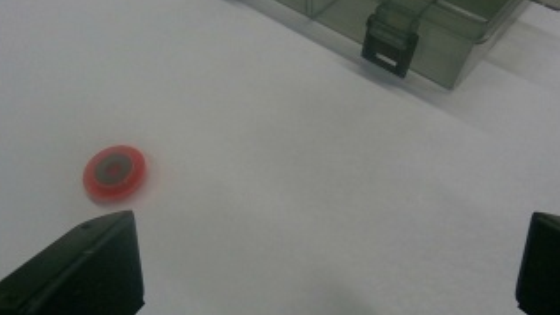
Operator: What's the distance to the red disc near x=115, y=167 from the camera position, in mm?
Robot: 180 millimeters
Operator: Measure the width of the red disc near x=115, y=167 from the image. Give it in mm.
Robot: 29 millimeters
